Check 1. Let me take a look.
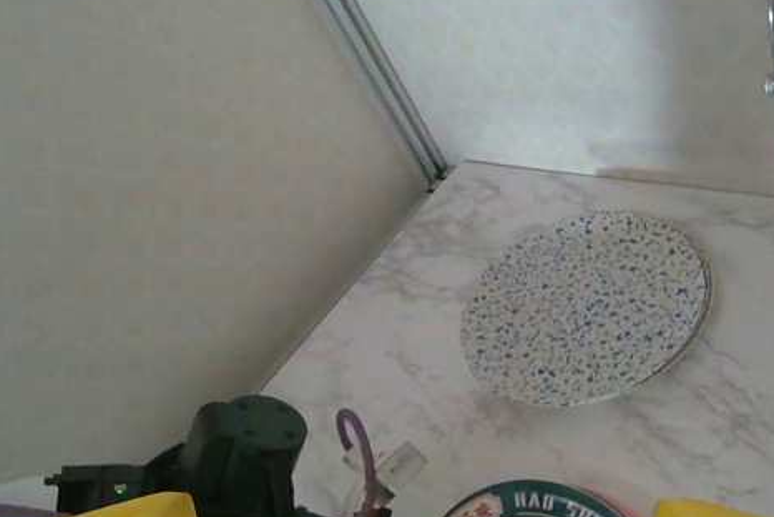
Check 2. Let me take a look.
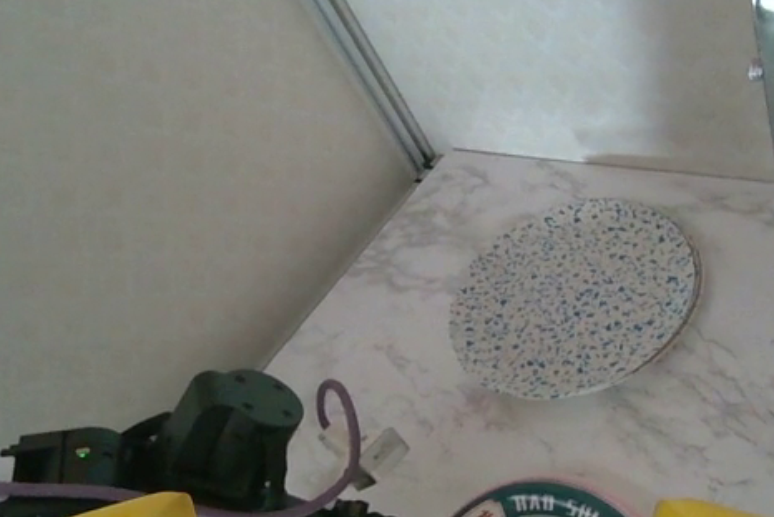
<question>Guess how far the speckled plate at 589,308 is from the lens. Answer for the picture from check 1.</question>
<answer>26.1 in</answer>
